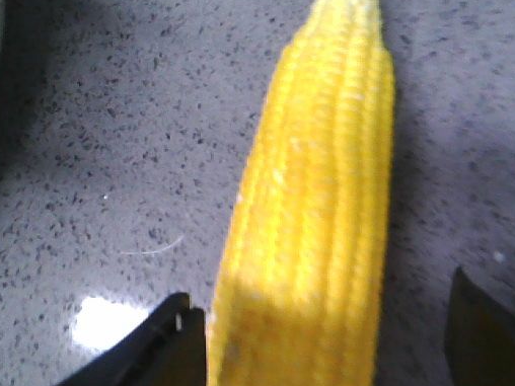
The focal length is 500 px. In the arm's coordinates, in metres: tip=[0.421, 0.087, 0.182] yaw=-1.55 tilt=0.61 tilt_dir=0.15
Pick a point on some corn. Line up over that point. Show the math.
Corn: at (311, 251)
Spot straight below the gripper: (331, 324)
Error right in the image ~ -0.005 m
Error up in the image ~ 0.019 m
Image right, in the arm's axes = (cos(yaw), sin(yaw)) = (cos(-1.55), sin(-1.55)) = (0.021, -1.000)
Image up, in the arm's axes = (-sin(yaw), cos(yaw)) = (1.000, 0.021)
Move = error right * image right + error up * image up = -0.005 * (0.021, -1.000) + 0.019 * (1.000, 0.021) = (0.019, 0.005) m
New position = tip + move = (0.421, 0.087) + (0.019, 0.005) = (0.440, 0.092) m
Length of the move = sqrt(0.019**2 + 0.005**2) = 0.01965 m
Already lined up (within 0.02 m)? 0.01965 < 0.02, so yes
